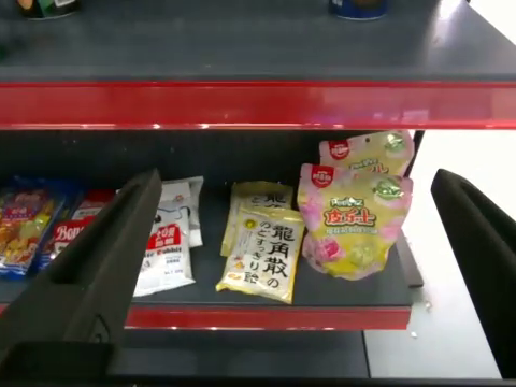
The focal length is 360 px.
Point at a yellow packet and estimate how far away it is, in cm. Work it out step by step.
Location: (260, 270)
Endpoints: (233, 246), (296, 257)
Size in the image = sqrt((296 - 233)^2 + (257 - 246)^2) = 64 px
Real size: about 11.8 cm
Depth = focal length * real size / size in the image = 360 * 11.8 / 64 = 66.4 cm
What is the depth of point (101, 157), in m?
0.754
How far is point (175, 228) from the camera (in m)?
0.662
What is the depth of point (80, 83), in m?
0.301
